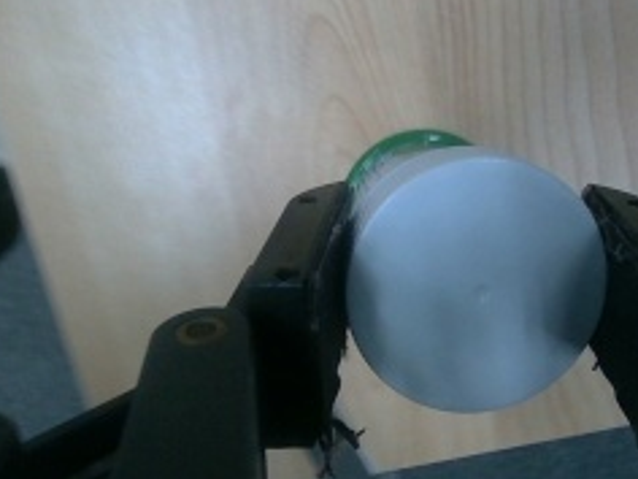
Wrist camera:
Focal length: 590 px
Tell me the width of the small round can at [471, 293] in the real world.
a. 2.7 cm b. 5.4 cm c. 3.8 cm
c

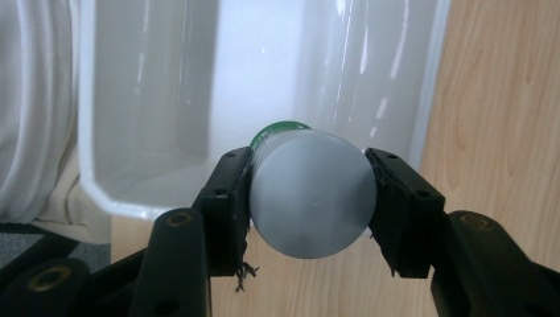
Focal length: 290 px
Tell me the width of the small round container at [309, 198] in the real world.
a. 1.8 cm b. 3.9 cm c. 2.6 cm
b

